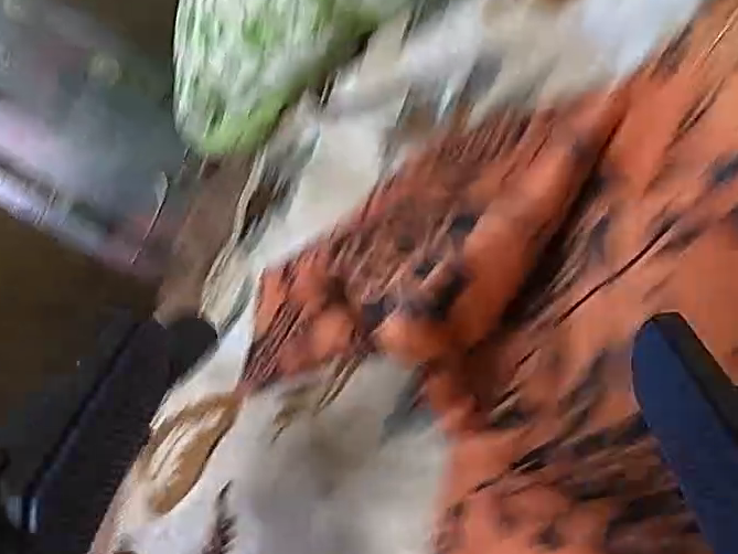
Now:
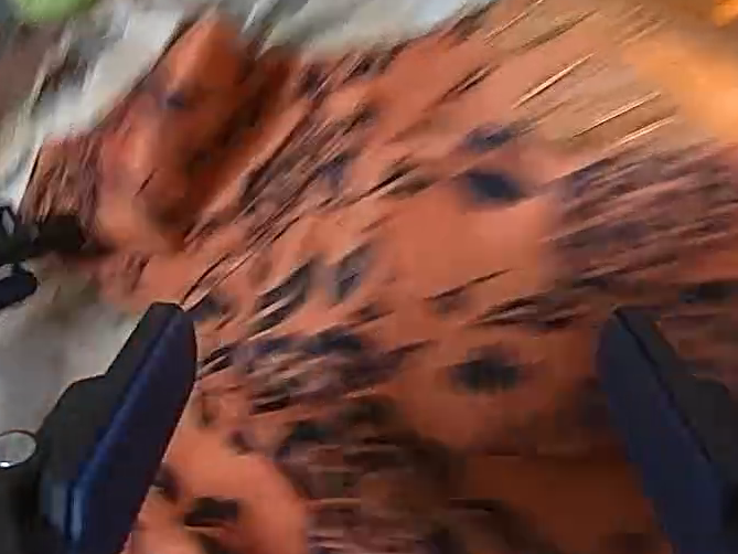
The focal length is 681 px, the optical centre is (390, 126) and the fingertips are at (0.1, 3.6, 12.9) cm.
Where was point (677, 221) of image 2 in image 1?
out of view
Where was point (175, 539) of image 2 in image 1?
out of view
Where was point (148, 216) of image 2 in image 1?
[429, 334]
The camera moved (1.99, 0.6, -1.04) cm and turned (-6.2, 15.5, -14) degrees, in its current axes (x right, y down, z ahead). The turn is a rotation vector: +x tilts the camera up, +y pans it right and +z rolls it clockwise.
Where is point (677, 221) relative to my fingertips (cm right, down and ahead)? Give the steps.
In image 1: out of view, so can't triangulate
Estimated depth ≈ 21.6 cm
Right of the camera ≈ 9.8 cm
Down from the camera ≈ 3.2 cm
From the fingertips = (right, down, depth) - fingertips = (9.8, 3.2, 21.6) - (0.1, 3.6, 12.9) = (9.7, -0.4, 8.7) cm
Between the fingers? no
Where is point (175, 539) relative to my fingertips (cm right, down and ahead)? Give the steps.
In image 1: out of view, so can't triangulate
Estimated depth ≈ 22.0 cm
Right of the camera ≈ -8.4 cm
Down from the camera ≈ 16.0 cm
From the fingertips = (right, down, depth) - fingertips = (-8.4, 16.0, 22.0) - (0.1, 3.6, 12.9) = (-8.5, 12.4, 9.1) cm
Between the fingers? no
